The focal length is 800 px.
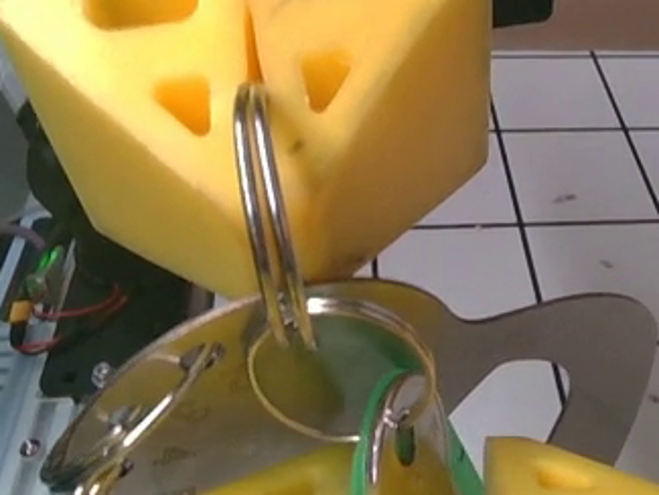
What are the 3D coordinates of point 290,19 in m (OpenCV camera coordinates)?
(-0.004, -0.021, 0.074)

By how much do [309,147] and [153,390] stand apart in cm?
3.9

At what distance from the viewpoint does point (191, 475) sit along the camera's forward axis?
97 mm

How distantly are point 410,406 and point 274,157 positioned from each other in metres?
0.032

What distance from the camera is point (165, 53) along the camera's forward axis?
73 mm

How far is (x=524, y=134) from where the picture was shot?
1.955ft

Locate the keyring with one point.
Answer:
(262, 201)

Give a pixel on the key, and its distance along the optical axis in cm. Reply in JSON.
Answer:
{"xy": [414, 493], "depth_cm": 8.7}

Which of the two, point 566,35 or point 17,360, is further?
point 566,35

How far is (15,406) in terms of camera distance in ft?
1.476

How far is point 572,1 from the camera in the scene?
27.81 inches

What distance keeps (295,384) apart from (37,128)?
13.63 inches

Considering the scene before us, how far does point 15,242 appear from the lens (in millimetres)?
533

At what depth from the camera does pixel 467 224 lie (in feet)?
1.751

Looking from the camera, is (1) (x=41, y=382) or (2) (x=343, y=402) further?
(1) (x=41, y=382)

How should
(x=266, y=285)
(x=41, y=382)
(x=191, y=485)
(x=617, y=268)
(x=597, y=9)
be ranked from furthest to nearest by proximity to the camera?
(x=597, y=9) > (x=617, y=268) > (x=41, y=382) > (x=191, y=485) > (x=266, y=285)

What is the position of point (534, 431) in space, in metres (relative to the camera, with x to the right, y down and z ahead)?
(0.110, 0.098, 0.427)

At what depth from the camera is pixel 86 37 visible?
7.4 centimetres
